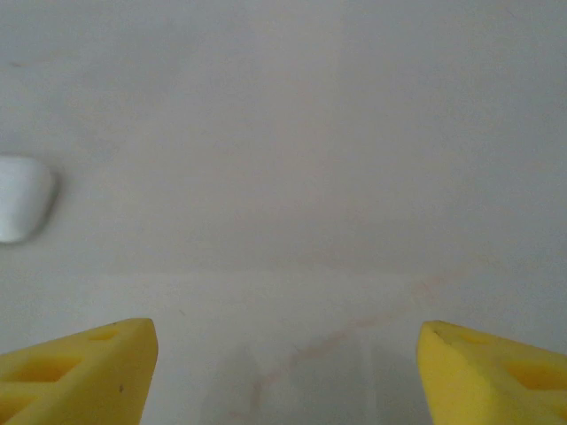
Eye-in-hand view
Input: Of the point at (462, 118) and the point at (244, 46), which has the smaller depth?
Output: point at (462, 118)
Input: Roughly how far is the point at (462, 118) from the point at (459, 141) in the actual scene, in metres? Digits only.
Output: 0.014
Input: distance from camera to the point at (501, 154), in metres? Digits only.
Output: 0.166
